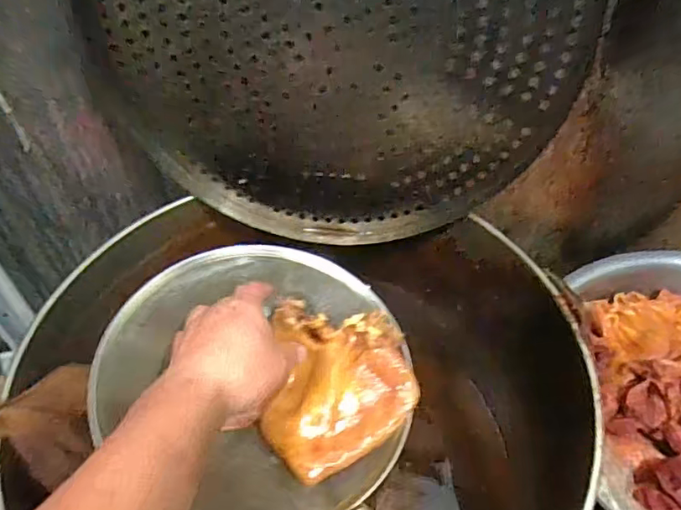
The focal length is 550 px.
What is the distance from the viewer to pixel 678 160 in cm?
91.4

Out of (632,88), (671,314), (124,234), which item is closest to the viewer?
(124,234)

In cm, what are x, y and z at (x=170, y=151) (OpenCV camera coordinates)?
(-18.8, -11.5, 61.1)

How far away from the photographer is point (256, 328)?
39.1 cm

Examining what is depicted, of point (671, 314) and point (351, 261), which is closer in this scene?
point (351, 261)

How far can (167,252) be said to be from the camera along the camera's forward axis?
0.642 metres

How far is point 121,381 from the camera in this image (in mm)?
479

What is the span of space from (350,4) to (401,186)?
0.649 feet

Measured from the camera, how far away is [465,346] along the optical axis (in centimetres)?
74.9

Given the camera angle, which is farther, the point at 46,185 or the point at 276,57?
the point at 46,185

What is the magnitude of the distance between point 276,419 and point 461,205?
0.295 metres

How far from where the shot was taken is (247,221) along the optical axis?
0.650 m

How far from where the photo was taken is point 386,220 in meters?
0.632

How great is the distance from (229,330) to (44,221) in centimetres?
46.2

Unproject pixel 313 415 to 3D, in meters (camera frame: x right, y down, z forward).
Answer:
(-0.024, 0.142, 0.487)

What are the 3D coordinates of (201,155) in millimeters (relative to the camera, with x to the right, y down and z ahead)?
(-154, -110, 611)

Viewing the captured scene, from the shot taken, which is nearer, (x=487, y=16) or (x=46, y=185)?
(x=487, y=16)

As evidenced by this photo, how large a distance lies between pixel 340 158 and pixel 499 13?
0.210m

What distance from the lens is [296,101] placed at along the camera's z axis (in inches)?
21.79

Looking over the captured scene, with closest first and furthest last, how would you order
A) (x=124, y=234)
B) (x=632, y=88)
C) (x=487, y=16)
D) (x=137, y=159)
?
(x=487, y=16) → (x=124, y=234) → (x=137, y=159) → (x=632, y=88)

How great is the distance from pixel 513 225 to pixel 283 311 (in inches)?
20.73

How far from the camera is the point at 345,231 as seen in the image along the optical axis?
0.648m

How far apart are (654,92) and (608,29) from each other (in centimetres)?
16.2
